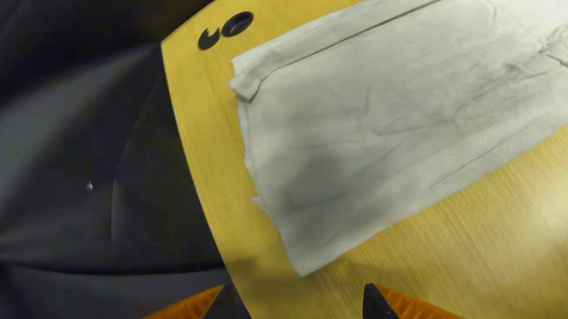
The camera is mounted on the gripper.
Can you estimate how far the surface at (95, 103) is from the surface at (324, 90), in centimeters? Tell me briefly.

The distance of the surface at (324, 90) from the surface at (95, 103) is about 41.7 cm.

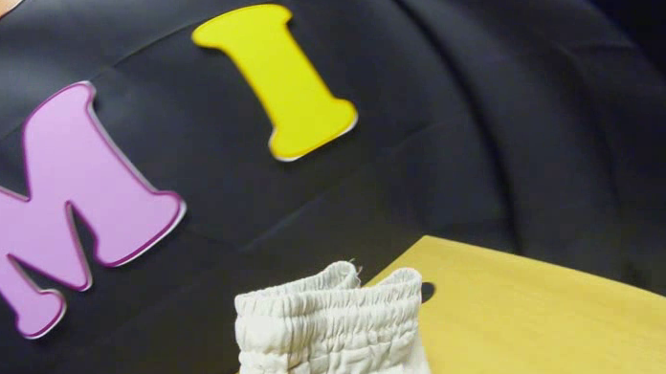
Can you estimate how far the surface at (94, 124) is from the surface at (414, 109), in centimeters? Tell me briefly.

The distance of the surface at (414, 109) from the surface at (94, 124) is about 58.4 cm.

